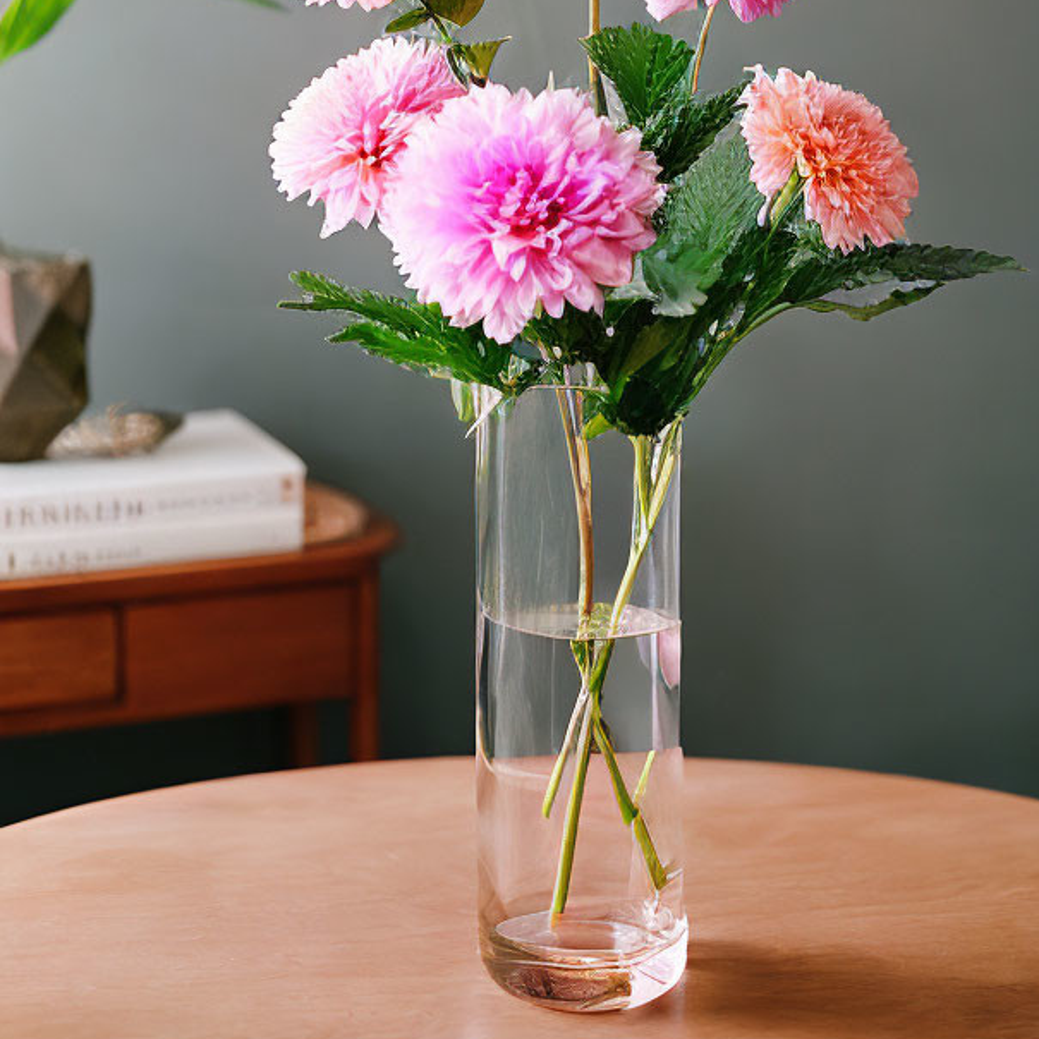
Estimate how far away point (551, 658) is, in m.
0.76
